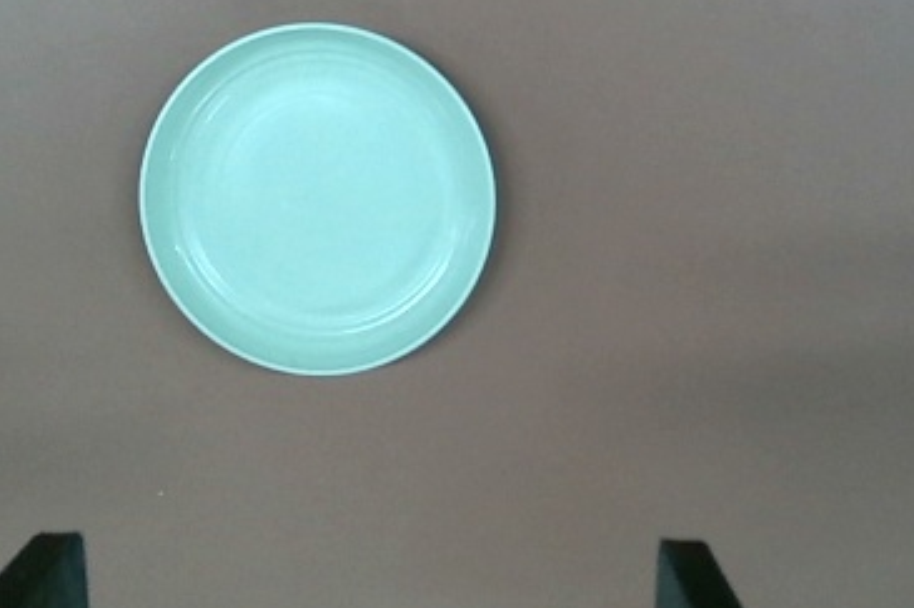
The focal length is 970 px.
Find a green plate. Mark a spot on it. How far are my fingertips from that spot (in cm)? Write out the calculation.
Where the fingertips would meet: pixel (380, 561), depth ≈ 16.4 cm
Green plate: pixel (319, 173), depth ≈ 55.7 cm
Forward = object depth − fingertip depth = 55.7 − 16.4 = 39.3 cm
Right of the fingertips ≈ -6.1 cm
Down from the fingertips ≈ -8.0 cm
Straight-line distance = √(forward² + right² + down²) = √(39.3² + (-6.1)² + (-8.0)²) = 40.6 cm
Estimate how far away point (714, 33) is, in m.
0.55
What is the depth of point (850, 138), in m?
0.56
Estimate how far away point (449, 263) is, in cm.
55.6
